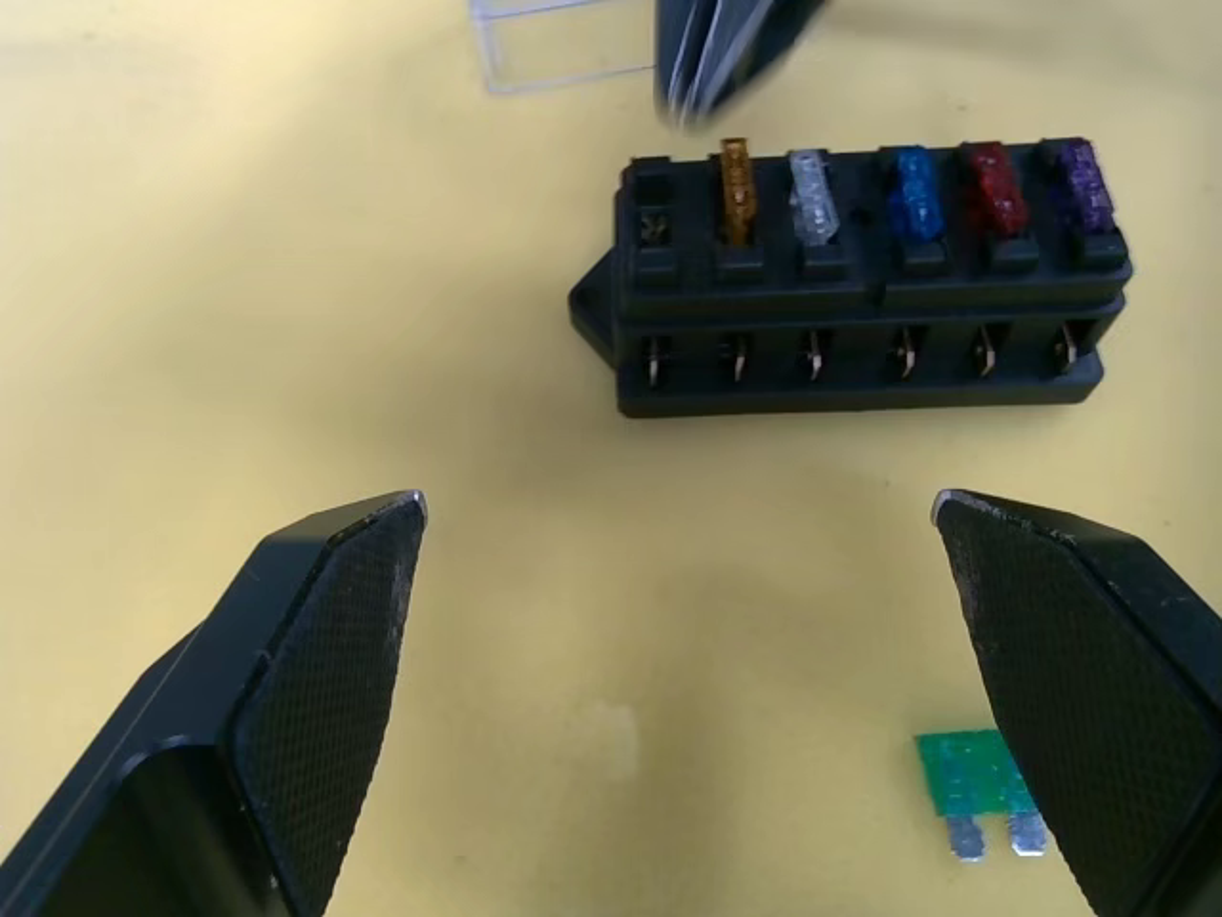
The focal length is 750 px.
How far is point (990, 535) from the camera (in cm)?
8.9
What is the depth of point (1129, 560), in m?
0.071
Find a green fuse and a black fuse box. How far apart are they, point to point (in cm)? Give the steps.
Green fuse: pixel (974, 778), depth ≈ 11.6 cm
Black fuse box: pixel (940, 300), depth ≈ 13.4 cm
Difference across the image ≈ 7.8 cm
Depth difference = 13.4 − 11.6 = 1.8 cm
Total distance = √(difference across the image² + depth difference²) = √(7.8² + 1.8²) = 8.0 cm
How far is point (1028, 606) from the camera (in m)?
0.080
